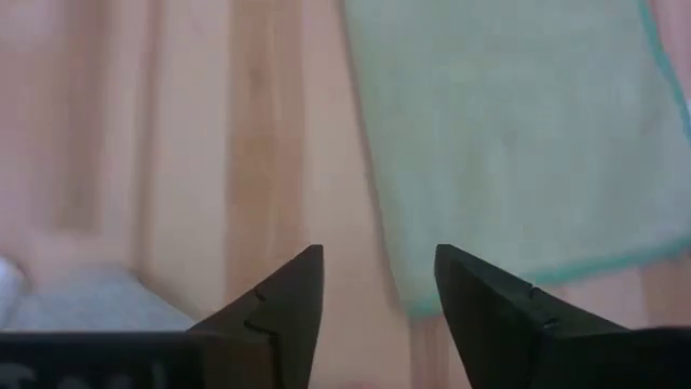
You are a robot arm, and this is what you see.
Please state the horizontal and vertical adjustment that aligns the gripper's axis with the green towel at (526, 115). (Unit: centimeters) Reply in plain English.
Aligning the claw with the green towel in the tool frame takes 9.1 cm right and 2.9 cm up.

How far ahead of the fingertips, in the direction they point, is the green towel? (Unit: centimeters) Reply in plain English.
Measured along the approach axis, the fingertips are short of the green towel by 10.6 cm.

